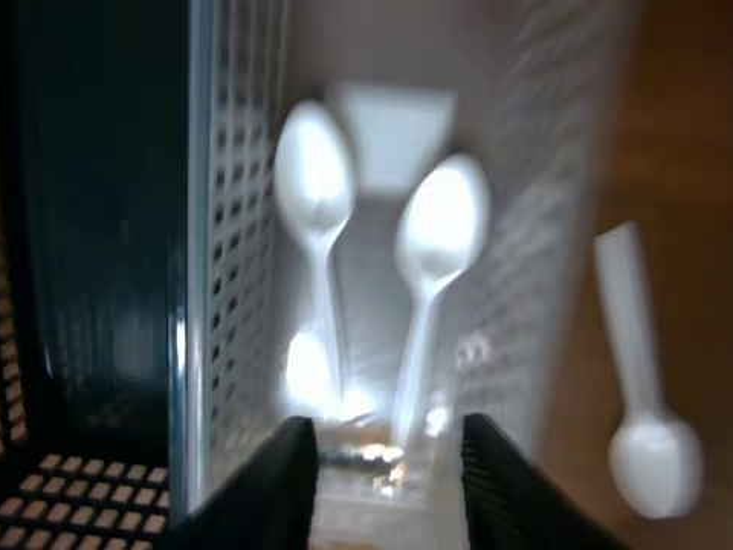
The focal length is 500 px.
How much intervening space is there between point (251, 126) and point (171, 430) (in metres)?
0.190

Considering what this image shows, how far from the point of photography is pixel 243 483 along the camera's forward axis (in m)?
0.066

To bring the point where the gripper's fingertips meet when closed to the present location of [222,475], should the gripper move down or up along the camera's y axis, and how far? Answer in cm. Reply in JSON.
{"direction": "down", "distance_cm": 5.3}

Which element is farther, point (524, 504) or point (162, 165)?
point (162, 165)

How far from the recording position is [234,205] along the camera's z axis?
19.1 cm

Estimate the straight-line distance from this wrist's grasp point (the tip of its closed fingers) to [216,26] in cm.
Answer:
13.2

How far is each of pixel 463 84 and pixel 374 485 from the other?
0.751ft

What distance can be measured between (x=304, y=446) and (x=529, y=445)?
238 mm

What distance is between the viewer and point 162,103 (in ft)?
0.787

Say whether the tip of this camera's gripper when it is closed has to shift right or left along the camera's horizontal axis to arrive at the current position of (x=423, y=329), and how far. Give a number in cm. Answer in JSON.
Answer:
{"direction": "right", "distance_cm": 2.8}

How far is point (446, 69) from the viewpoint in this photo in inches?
8.97

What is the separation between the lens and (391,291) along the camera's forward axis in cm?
26.0

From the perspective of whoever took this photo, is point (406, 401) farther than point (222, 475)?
Yes

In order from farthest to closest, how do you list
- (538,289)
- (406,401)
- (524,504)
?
(406,401), (538,289), (524,504)

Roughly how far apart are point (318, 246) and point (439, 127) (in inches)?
3.22

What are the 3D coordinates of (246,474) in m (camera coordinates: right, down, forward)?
(-0.017, 0.028, 0.069)

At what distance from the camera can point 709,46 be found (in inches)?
8.60

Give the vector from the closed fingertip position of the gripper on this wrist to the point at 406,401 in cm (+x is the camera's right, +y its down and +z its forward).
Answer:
(2.0, 3.6, 18.4)

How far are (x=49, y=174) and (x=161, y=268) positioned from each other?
0.069m

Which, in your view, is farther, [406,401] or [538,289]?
[406,401]

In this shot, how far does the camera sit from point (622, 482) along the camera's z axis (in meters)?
0.288

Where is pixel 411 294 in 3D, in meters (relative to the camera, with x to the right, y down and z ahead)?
(0.024, 0.010, 0.260)

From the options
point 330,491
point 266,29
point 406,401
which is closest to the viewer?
point 266,29

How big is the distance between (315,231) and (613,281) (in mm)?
155

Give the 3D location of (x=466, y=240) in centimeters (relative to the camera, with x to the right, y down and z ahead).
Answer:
(4.9, -1.7, 23.9)

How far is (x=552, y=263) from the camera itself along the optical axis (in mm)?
252

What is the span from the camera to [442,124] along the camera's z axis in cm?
23.5
